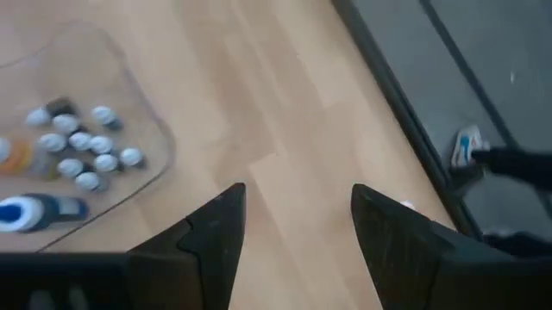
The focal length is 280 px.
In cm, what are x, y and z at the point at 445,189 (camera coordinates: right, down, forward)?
(24.8, 5.0, 41.1)

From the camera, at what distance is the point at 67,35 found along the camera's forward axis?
0.354 meters

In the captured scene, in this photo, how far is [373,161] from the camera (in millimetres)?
402

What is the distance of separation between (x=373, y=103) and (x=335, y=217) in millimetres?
181

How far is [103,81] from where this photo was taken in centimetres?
35.1

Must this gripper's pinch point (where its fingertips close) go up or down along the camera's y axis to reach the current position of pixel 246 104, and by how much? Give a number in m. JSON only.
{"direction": "up", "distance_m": 0.088}

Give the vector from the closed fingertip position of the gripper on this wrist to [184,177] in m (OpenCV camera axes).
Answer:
(-0.126, 0.009, 0.237)

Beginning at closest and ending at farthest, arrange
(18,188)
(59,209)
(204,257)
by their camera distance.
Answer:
(204,257), (59,209), (18,188)

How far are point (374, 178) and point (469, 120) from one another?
4.755 feet

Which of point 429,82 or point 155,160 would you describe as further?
point 429,82

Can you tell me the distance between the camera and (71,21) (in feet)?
1.178

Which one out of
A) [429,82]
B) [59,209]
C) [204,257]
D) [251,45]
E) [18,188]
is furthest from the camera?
[429,82]

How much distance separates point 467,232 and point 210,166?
0.380m

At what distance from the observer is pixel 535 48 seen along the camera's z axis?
1.726 meters

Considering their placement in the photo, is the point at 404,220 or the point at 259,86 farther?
the point at 259,86

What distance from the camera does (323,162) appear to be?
1.268 ft

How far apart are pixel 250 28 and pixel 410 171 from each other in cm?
31.4

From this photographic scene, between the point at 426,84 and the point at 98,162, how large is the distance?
161.3 centimetres

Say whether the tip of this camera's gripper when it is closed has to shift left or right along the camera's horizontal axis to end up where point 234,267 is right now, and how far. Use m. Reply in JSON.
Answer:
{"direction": "left", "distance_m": 0.024}

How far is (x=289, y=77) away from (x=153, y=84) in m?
0.185

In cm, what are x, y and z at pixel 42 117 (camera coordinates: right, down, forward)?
(-26.7, -4.3, 31.5)

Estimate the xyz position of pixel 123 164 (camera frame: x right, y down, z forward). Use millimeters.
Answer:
(-184, 11, 334)

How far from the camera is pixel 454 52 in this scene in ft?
5.233

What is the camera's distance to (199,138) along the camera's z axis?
36.1 centimetres

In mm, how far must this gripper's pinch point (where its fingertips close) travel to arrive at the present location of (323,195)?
275

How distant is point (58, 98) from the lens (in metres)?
0.336

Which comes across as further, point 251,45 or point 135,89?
point 251,45
